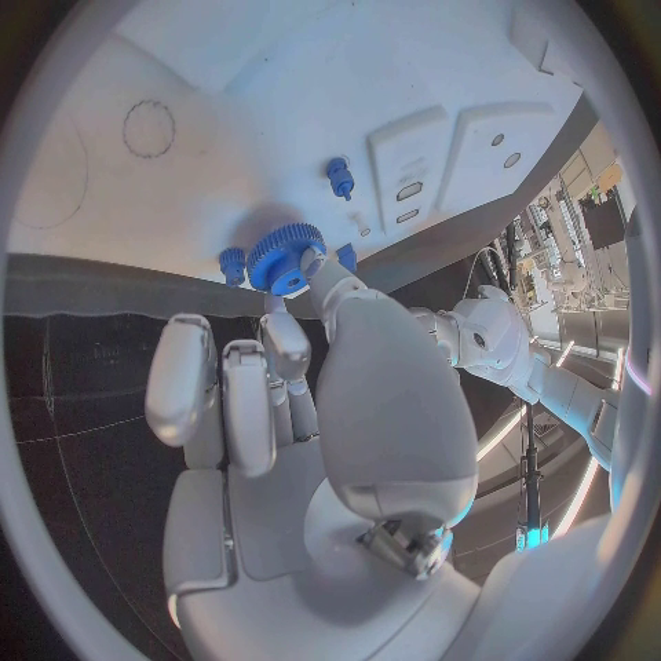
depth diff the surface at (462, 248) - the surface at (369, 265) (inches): 2.9
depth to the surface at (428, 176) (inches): 4.6
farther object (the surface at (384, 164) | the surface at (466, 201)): surface at (466, 201)
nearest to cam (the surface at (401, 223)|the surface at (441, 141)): surface at (441, 141)
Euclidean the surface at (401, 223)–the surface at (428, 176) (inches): 2.4
